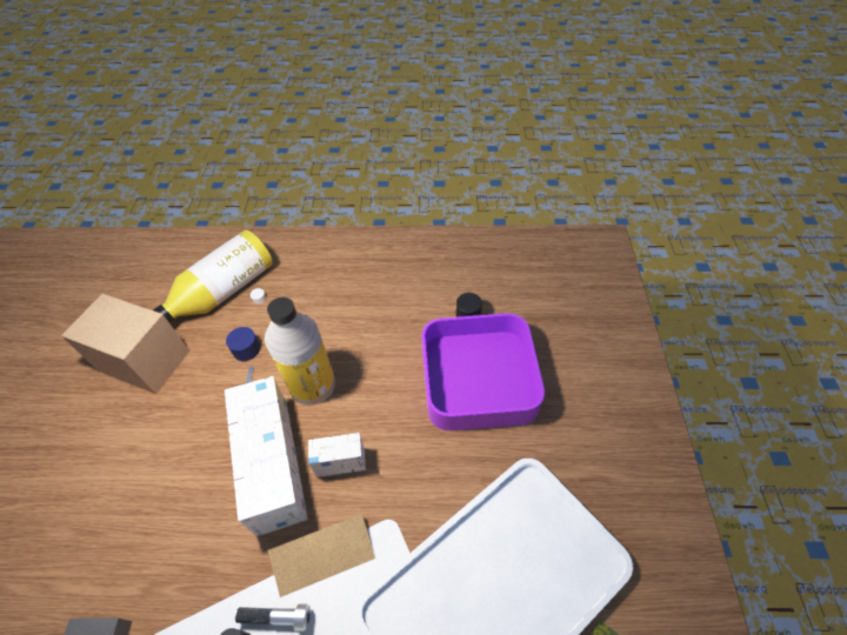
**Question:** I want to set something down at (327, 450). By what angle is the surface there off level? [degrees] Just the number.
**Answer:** 0

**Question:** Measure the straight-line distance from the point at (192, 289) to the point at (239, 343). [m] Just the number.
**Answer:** 0.109

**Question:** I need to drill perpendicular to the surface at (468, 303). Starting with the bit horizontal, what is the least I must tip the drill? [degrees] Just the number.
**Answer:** 90

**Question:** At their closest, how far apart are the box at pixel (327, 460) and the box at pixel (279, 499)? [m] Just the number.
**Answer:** 0.020

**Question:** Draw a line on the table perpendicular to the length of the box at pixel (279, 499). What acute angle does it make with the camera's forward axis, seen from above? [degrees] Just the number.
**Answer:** 72

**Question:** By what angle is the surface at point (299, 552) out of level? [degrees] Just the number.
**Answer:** 17

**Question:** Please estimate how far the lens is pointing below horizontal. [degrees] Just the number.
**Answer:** 54

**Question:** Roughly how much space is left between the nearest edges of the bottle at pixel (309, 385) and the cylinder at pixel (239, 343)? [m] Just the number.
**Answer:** 0.068

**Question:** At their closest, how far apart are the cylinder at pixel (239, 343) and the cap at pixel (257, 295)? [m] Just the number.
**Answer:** 0.064

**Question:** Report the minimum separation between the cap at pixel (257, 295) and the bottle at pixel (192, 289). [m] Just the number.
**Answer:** 0.016

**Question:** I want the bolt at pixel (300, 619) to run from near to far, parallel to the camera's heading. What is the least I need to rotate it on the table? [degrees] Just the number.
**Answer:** 86

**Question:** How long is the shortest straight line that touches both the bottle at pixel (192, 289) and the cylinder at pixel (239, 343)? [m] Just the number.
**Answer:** 0.063

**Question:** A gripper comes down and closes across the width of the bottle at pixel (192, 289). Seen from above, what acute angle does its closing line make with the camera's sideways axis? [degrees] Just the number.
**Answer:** 43

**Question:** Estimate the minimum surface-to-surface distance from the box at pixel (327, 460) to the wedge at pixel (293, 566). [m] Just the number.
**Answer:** 0.057

